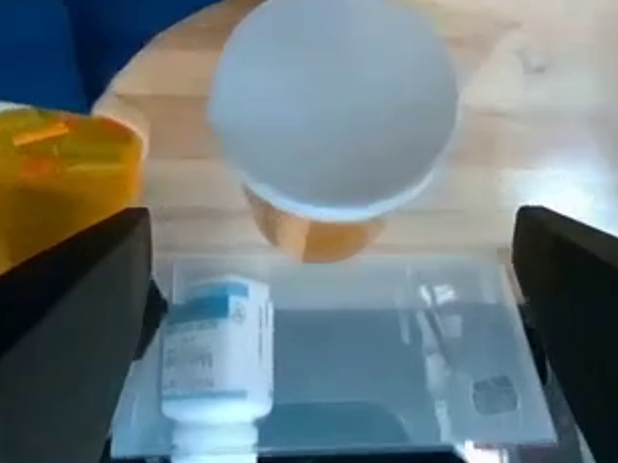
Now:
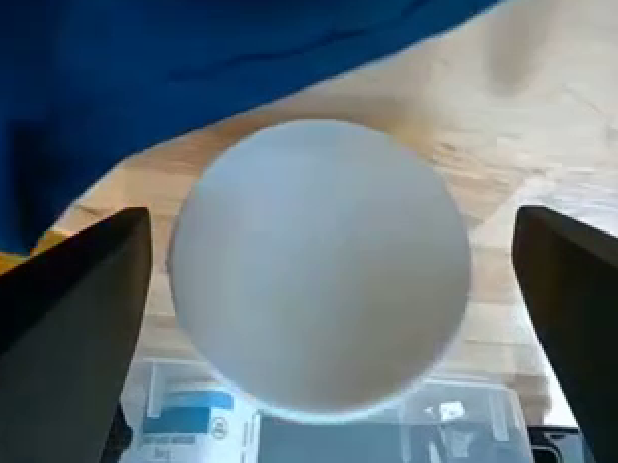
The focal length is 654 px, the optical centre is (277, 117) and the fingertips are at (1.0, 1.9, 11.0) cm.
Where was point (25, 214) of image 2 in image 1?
[83, 82]
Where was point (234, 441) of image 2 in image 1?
[252, 324]
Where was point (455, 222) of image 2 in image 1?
[450, 85]
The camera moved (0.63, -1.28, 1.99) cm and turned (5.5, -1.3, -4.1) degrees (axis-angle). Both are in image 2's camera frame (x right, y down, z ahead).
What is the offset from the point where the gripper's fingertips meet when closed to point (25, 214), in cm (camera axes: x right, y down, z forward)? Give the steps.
Same point in image 1: (83, 82)
Lens distortion: small
Corrected for the turn = (83, 82) rotated by (-5.5, 1.3, 4.1) degrees = (100, 132)
Shift in y = 132 - 214 = -82 px
Pixels from centre = 132 - 117 = 15 px
Depth = (focal length * move down - pixels from centre * move ahead) / shift = (654 * (-1.28) - 15 * 1.99) / (-82) = (-837.12 - 29.85) / (-82) = -866.97 / (-82) = 10.6 cm
Right of the camera = (x - centre x) * depth / focal length = (25 - 277) * 10.6 / 654 = -4.1 cm
Down from the camera = (y - centre y) * depth / focal length = (214 - 117) * 10.6 / 654 = 1.6 cm
From the fingertips = (right, down, depth) - fingertips = (-4.1, 1.6, 10.6) - (1.0, 1.9, 11.0) = (-5.1, -0.3, -0.4) cm
Would the fingertips close on that exact spot? no
